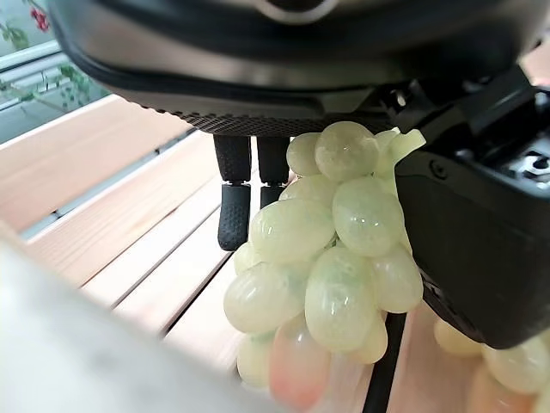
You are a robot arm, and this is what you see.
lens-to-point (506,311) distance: 0.077 m
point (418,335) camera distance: 0.139 m
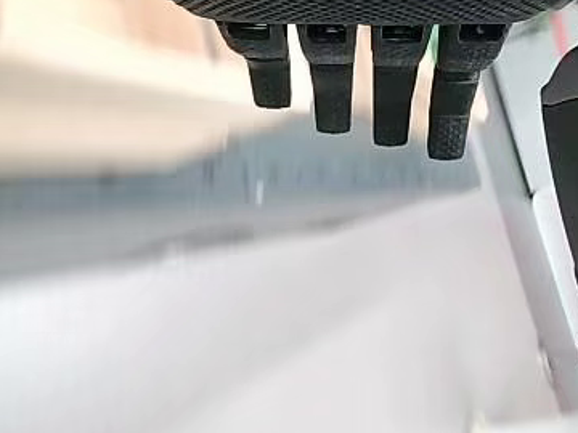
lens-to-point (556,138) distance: 0.079 m
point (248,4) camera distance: 0.086 m
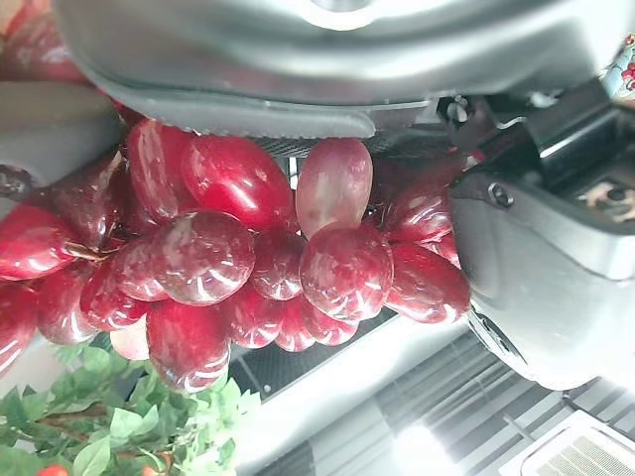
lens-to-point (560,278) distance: 0.064 m
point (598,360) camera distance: 0.071 m
